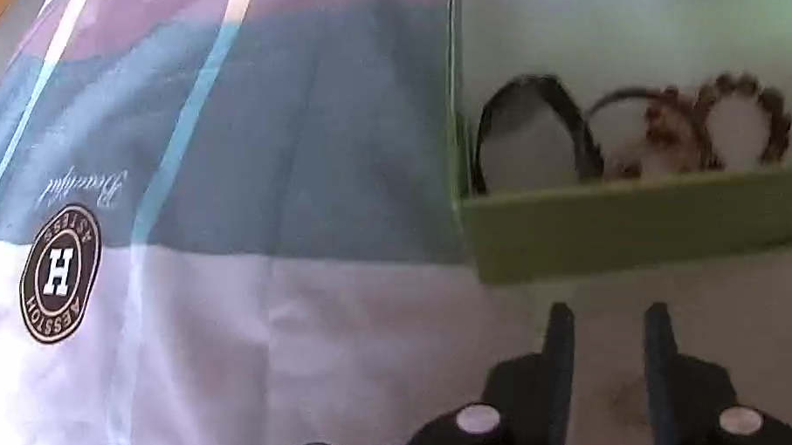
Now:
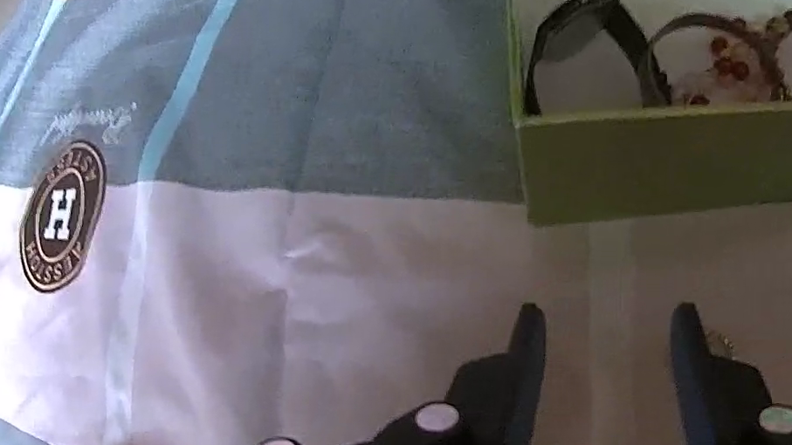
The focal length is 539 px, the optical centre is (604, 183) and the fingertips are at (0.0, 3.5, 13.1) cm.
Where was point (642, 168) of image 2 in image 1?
[571, 237]
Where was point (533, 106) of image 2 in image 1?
[479, 182]
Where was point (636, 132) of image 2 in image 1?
[569, 206]
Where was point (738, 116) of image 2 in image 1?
[665, 187]
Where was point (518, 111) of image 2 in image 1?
[459, 193]
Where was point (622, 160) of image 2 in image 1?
[552, 231]
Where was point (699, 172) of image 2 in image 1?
[625, 237]
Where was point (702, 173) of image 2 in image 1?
[627, 237]
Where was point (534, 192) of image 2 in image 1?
[482, 260]
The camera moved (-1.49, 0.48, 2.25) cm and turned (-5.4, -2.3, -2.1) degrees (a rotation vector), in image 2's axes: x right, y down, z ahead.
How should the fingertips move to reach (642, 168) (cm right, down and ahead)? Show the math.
In image 1: (571, 237)
Lens distortion: small
Corrected for the turn = (571, 237) rotated by (5.4, 2.3, 2.1) degrees = (592, 185)
Shift in x = 592 − 642 = -50 px
Pixels from centre = 592 − 604 = -12 px
Depth = (focal length × move right − pixels from centre × move ahead) ÷ shift = (539 × (-1.49) − (-12) × 2.25) ÷ (-50) = (-803.11 − (-27)) ÷ (-50) = -776.11 ÷ (-50) = 15.5 cm
Right of the camera = (x − centre x) × depth ÷ focal length = (642 − 604) × 15.5 ÷ 539 = 1.1 cm
Down from the camera = (y − centre y) × depth ÷ focal length = (168 − 183) × 15.5 ÷ 539 = -0.4 cm
From the fingertips = (right, down, depth) − fingertips = (1.1, -0.4, 15.5) − (0.0, 3.5, 13.1) = (1.1, -3.9, 2.4) cm
Between the fingers? no
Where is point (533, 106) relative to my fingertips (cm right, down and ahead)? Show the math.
In image 1: (479, 182)
Lens distortion: small
Corrected for the turn = (479, 182) rotated by (5.4, 2.3, 2.1) degrees = (502, 127)
Shift in x = 502 − 533 = -31 px
Pixels from centre = 502 − 604 = -102 px
Depth = (focal length × move right − pixels from centre × move ahead) ÷ shift = (539 × (-1.49) − (-102) × 2.25) ÷ (-31) = (-803.11 − (-229.5)) ÷ (-31) = -573.61 ÷ (-31) = 18.5 cm
Right of the camera = (x − centre x) × depth ÷ focal length = (533 − 604) × 18.5 ÷ 539 = -2.4 cm
Down from the camera = (y − centre y) × depth ÷ focal length = (106 − 183) × 18.5 ÷ 539 = -2.6 cm
From the fingertips = (right, down, depth) − fingertips = (-2.4, -2.6, 18.5) − (0.0, 3.5, 13.1) = (-2.4, -6.1, 5.4) cm
Between the fingers? no
